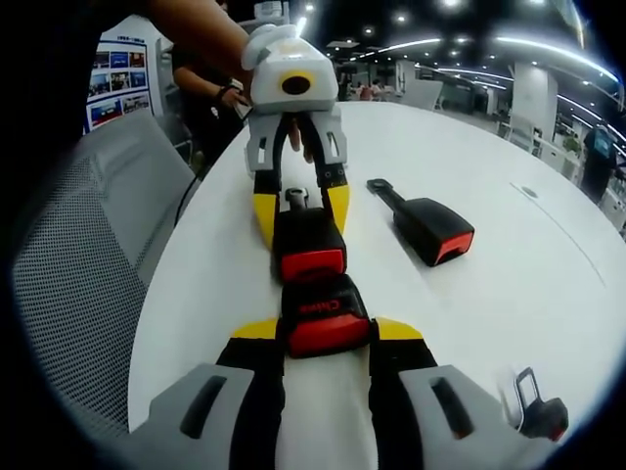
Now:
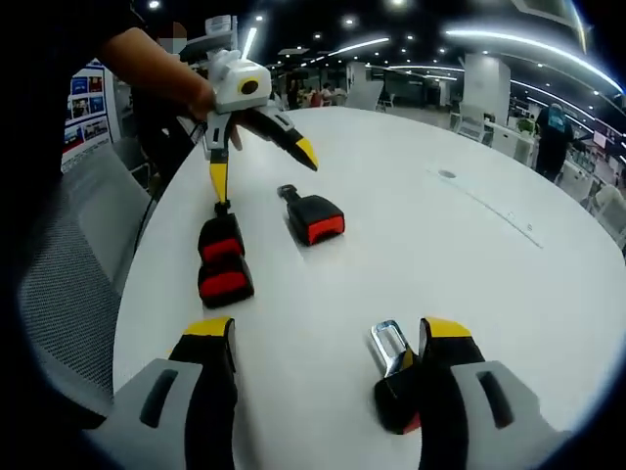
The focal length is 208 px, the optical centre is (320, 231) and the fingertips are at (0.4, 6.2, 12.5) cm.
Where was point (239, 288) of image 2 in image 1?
[363, 336]
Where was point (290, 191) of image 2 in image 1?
[386, 188]
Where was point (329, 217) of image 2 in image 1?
[460, 234]
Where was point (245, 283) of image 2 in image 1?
[368, 326]
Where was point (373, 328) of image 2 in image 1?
[516, 376]
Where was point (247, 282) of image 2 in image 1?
[368, 322]
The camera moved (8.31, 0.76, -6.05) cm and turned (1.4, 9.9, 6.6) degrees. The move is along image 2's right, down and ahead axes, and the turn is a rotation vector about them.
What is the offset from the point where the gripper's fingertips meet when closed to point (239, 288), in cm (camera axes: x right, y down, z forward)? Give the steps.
Same point in image 1: (363, 336)
Lens distortion: too large to triangulate
Depth by eye ≈ 17.1 cm
Right of the camera ≈ -7.3 cm
Down from the camera ≈ 5.1 cm
Offset = (right, down, depth) - fingertips = (-7.3, 5.1, 17.1) - (0.4, 6.2, 12.5) = (-7.7, -1.1, 4.6) cm
Would closing now pinch that exact spot? no
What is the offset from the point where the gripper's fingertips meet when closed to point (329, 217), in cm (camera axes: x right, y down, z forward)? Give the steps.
Same point in image 1: (460, 234)
Lens distortion: too large to triangulate
Depth by eye ≈ 22.7 cm
Right of the camera = (x - centre x) × depth / focal length = (329 - 320) × 22.7 / 208 = 1.0 cm
Down from the camera = (y - centre y) × depth / focal length = (217 - 231) × 22.7 / 208 = -1.5 cm
Offset = (right, down, depth) - fingertips = (1.0, -1.5, 22.7) - (0.4, 6.2, 12.5) = (0.6, -7.7, 10.2) cm
Would closing now pinch that exact spot? no
